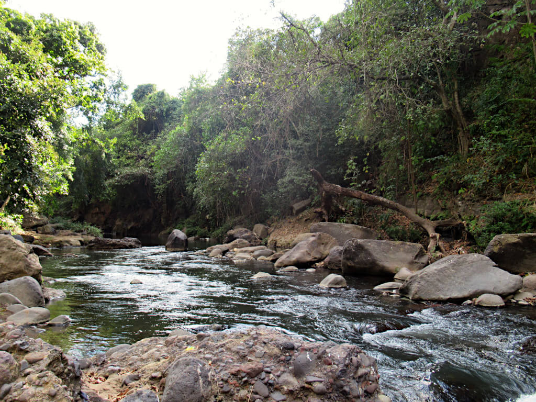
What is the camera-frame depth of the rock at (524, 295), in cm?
482.4
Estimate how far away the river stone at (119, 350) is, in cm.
301.6
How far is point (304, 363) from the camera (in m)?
2.25
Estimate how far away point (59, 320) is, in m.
4.00
